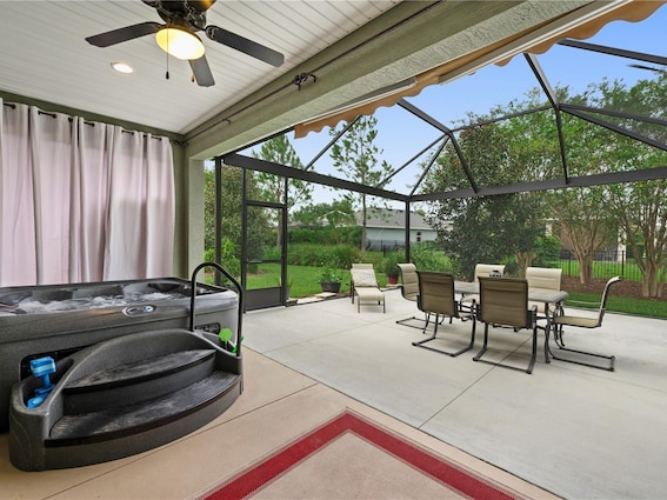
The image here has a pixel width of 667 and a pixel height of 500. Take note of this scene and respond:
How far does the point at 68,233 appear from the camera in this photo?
3661 millimetres

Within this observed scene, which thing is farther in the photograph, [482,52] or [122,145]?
[122,145]

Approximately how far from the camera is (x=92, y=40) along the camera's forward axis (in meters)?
1.96

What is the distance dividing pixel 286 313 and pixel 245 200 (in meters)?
2.14

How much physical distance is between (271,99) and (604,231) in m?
7.30

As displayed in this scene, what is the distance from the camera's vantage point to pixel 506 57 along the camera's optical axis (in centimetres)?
226

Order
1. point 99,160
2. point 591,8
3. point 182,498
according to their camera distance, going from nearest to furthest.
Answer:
point 182,498 → point 591,8 → point 99,160

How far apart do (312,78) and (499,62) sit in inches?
60.3

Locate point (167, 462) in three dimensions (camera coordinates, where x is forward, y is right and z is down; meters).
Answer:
(1.73, -0.94, 1.20)

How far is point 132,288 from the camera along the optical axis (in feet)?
12.4

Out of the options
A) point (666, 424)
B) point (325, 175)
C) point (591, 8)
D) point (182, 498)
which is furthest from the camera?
point (325, 175)

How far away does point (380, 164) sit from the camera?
8070 mm

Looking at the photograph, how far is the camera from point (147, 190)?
4263 millimetres

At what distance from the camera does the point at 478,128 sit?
738 cm

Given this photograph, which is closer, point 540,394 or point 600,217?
point 540,394

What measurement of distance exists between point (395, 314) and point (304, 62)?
4.23 metres

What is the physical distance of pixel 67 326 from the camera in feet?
6.73

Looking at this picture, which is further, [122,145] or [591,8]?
[122,145]

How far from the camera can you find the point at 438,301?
3.97 m

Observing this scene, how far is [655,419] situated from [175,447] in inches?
131

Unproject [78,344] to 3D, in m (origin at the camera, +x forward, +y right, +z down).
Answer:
(2.10, -1.75, 0.65)

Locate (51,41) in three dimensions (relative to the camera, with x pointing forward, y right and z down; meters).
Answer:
(2.49, -2.31, -1.70)

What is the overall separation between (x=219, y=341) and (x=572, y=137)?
24.8ft
